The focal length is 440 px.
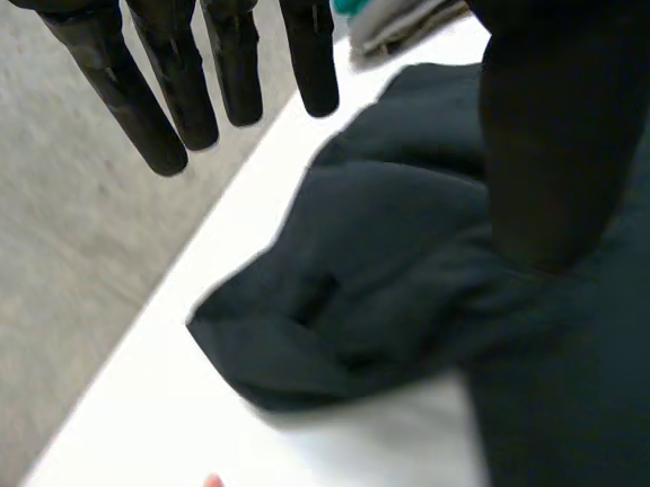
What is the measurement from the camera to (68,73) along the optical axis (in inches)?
23.95

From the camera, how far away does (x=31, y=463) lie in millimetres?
549

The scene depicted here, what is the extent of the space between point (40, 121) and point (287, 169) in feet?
1.116

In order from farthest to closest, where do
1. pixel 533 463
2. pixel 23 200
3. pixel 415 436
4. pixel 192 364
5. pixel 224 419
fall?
pixel 23 200 > pixel 192 364 > pixel 224 419 > pixel 415 436 > pixel 533 463

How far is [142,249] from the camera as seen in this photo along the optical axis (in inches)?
26.14

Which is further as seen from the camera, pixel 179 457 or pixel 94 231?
pixel 94 231

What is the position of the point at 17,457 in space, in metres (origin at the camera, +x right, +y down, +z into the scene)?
(-0.384, 0.268, 0.541)

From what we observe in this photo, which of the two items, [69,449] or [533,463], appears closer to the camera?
[533,463]

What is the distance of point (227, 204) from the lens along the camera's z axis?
71.0 centimetres

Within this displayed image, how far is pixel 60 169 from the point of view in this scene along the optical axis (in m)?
0.595

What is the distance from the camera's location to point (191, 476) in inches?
13.31

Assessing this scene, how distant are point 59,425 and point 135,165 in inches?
14.86

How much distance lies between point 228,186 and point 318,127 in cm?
21.6

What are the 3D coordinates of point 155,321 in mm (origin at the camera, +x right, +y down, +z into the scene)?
(-231, 107, 597)

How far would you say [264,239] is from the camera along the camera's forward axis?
1.730ft

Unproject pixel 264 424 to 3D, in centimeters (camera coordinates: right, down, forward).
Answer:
(-4.4, 13.2, 32.2)

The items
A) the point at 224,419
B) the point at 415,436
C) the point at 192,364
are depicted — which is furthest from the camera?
the point at 192,364

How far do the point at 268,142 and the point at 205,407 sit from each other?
1.662 feet

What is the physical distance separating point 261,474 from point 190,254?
43.9 centimetres

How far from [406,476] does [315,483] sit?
0.201ft

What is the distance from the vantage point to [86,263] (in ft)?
2.000

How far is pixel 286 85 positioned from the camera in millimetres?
875
